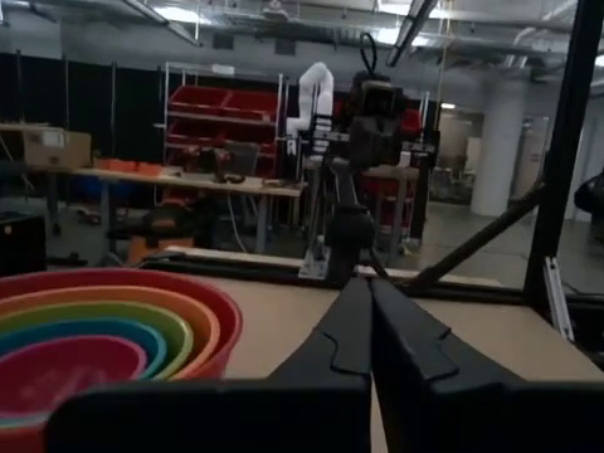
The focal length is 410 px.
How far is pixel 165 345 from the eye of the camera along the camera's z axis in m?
0.370

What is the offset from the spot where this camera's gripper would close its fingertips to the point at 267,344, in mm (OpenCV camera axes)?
(-66, 137, 440)

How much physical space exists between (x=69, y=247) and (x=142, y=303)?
3.562 metres

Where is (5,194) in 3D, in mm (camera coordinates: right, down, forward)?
(-2429, -263, 3590)

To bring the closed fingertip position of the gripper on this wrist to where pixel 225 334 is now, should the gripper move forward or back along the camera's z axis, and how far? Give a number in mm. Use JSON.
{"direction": "forward", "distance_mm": 243}

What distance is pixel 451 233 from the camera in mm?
4616

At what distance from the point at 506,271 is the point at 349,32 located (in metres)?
3.254

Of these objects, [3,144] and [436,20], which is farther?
[436,20]

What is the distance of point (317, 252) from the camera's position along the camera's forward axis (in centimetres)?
88.0

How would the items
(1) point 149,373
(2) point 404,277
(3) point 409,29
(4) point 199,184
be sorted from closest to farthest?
(1) point 149,373, (2) point 404,277, (4) point 199,184, (3) point 409,29

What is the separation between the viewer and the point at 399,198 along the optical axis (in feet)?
12.503

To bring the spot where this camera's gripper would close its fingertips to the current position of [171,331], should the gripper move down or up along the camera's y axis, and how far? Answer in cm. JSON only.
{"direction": "down", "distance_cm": 7.7}

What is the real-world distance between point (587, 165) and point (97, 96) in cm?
554.8

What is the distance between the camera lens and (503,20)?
13.623ft

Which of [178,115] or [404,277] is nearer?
[404,277]

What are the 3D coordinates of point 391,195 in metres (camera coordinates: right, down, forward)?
(0.897, -0.305, 3.982)

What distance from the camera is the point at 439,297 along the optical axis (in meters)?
0.753

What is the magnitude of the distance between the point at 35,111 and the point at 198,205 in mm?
2187

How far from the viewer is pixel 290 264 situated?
0.862 m

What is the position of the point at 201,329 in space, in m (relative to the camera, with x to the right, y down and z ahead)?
(-0.089, 0.093, 0.377)

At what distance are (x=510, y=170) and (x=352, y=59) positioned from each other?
2.421 m

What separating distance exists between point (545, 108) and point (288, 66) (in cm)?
327.6

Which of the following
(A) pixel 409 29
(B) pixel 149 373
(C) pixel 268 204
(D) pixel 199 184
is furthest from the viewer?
(A) pixel 409 29

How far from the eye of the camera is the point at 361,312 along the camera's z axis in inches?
3.21

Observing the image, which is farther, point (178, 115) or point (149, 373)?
point (178, 115)

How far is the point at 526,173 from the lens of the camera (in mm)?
4930

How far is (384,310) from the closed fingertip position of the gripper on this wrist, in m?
0.024
